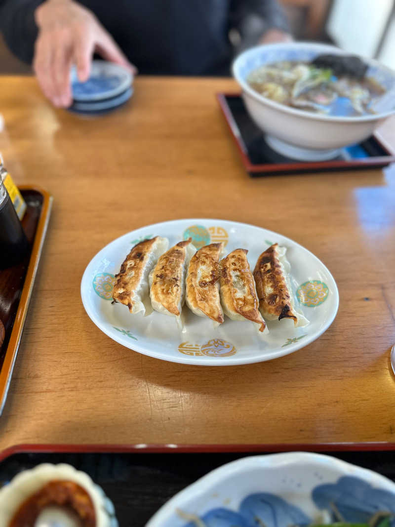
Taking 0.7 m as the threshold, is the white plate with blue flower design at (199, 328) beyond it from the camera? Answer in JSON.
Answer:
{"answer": false}
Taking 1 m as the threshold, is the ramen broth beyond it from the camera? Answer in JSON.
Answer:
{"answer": false}
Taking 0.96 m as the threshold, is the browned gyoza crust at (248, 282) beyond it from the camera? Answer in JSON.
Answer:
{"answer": false}
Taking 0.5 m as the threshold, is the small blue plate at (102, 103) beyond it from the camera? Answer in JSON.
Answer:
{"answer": true}
